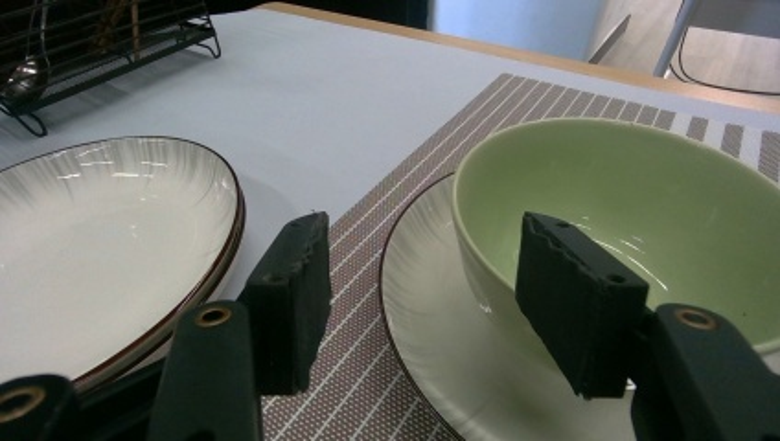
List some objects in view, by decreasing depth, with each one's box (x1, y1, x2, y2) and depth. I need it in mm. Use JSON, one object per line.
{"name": "black wire rack", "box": [0, 0, 221, 136], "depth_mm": 335}
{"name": "metal ladle", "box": [0, 0, 50, 105], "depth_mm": 325}
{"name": "white plate", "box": [0, 138, 245, 390], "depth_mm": 232}
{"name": "striped placemat", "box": [263, 75, 780, 441], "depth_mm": 174}
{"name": "green bowl", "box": [453, 119, 780, 353], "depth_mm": 167}
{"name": "white plate", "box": [381, 178, 635, 441], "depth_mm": 163}

